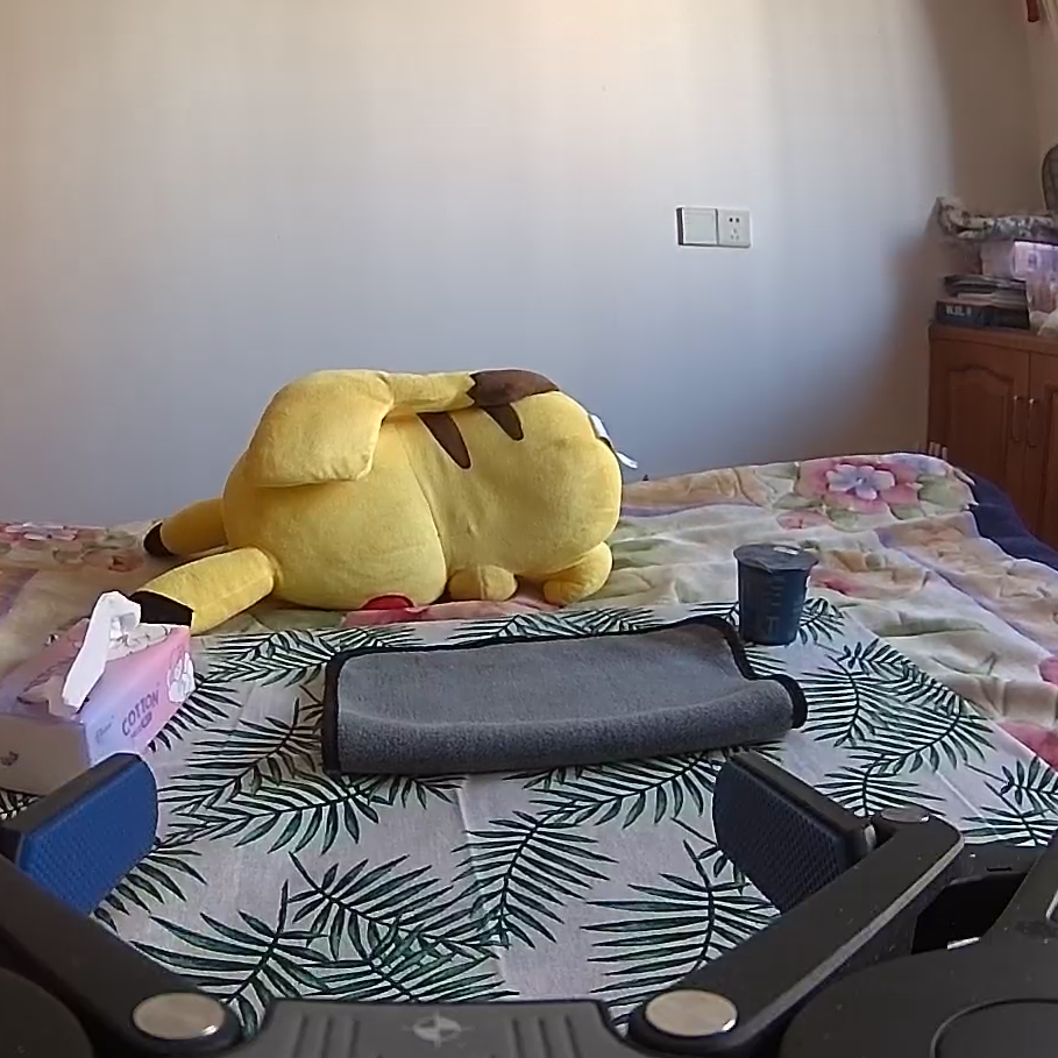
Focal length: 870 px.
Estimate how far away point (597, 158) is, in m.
1.698
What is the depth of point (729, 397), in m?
1.867
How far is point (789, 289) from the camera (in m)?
1.798
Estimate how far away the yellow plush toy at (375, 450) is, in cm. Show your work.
Actual size ~ 21.6 cm
Opposite edges: (369, 371), (386, 595)
Size in the image = sqrt((386 - 369)**2 + (595 - 371)**2) = 225 px
Depth = focal length * actual size / size in the image = 870 * 21.6 / 225 = 83.5 cm
